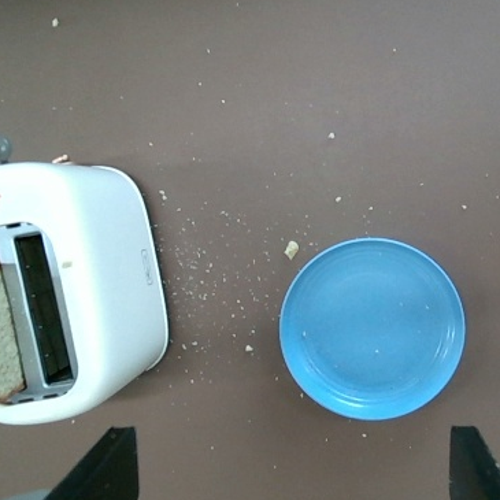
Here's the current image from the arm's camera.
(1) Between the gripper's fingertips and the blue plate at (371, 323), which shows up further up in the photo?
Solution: In the photo, the blue plate at (371, 323) appears further up.
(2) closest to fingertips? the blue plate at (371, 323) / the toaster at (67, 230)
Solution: Closer one's the toaster.
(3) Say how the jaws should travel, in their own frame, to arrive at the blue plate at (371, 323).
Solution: Go 5.6 cm to the right, 7.0 cm down and 41.6 cm forward.
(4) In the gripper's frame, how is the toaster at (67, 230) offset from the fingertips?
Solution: The hand-frame displacement from the fingertips to the toaster at (67, 230) is 20.5 cm to the left, 4.4 cm up and 27.4 cm forward.
